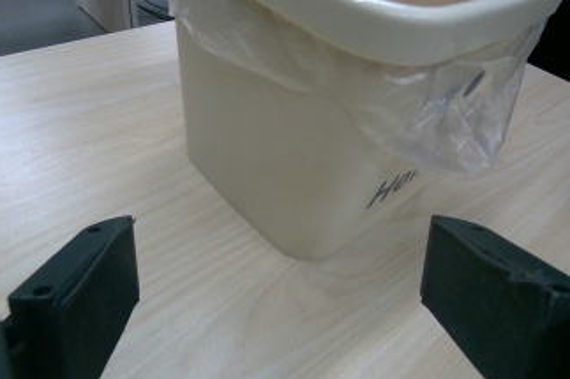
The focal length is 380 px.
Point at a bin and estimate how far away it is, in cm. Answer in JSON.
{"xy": [350, 94], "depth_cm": 14.2}
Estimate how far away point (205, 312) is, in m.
0.206
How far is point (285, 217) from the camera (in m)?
0.218
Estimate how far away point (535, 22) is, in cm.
16.7
